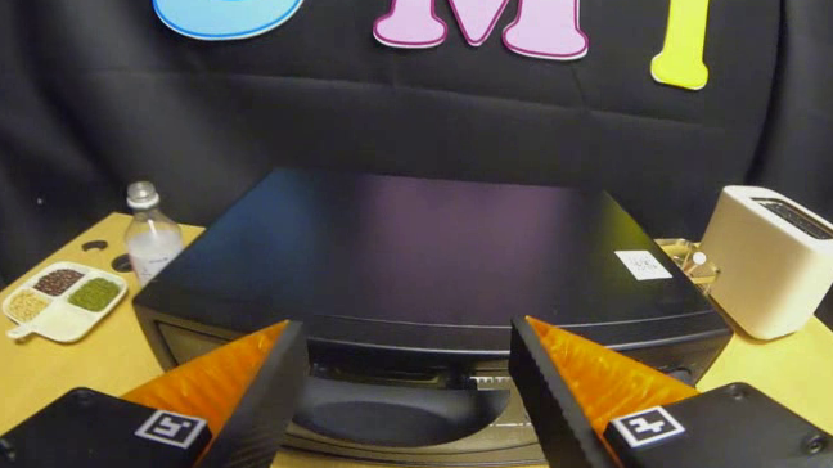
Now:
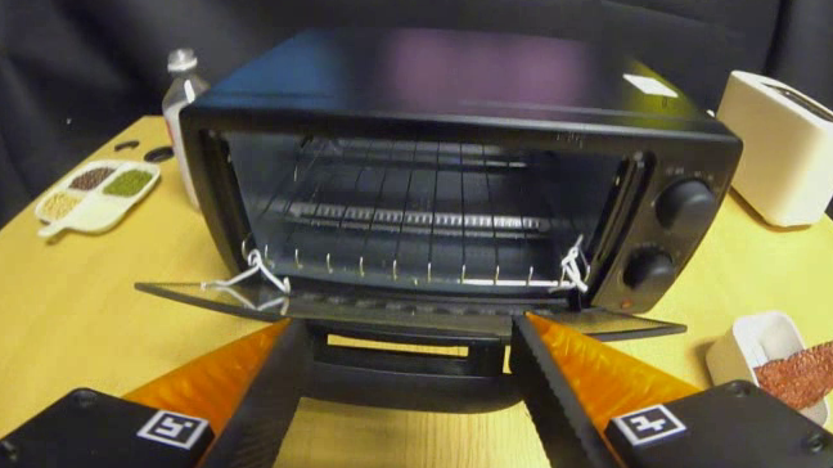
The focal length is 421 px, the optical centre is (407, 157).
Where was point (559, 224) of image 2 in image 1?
hidden
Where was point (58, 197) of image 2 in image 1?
[25, 296]
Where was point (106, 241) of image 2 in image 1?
[74, 351]
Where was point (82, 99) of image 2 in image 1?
[54, 179]
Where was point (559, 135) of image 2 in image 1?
hidden
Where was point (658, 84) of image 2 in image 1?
[649, 256]
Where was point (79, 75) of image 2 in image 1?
[51, 156]
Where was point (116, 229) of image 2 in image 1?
[83, 342]
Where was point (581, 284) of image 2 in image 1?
hidden
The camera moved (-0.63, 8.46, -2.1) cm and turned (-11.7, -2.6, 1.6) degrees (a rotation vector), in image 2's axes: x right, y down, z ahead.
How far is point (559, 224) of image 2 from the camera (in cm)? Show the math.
Same point in image 1: hidden, so can't triangulate
Estimated depth ≈ 32.4 cm
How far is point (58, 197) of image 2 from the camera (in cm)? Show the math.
Same point in image 1: (25, 296)
Lens distortion: too large to triangulate
Estimated depth ≈ 40.6 cm
